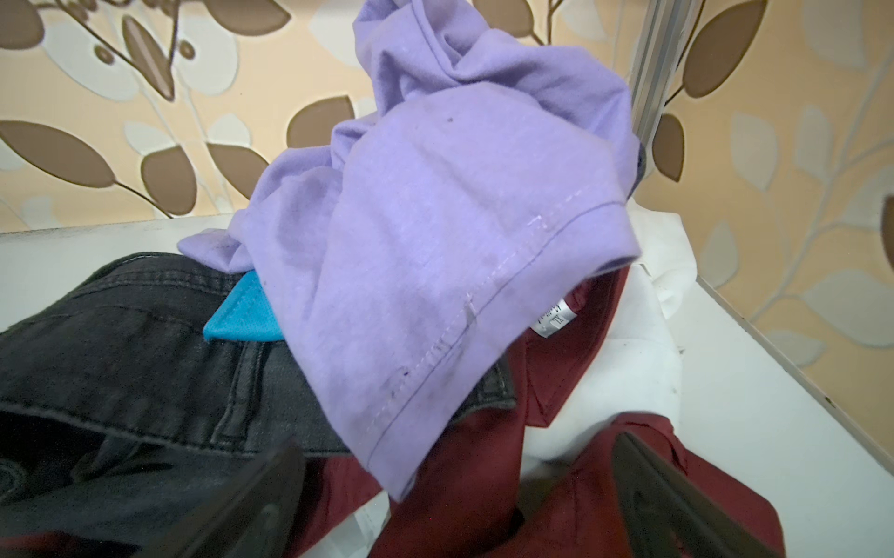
| pixel of the jeans | (122, 347) |
| the white garment separation from fingertips | 10.4 cm |
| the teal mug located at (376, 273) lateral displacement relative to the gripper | teal mug not found |
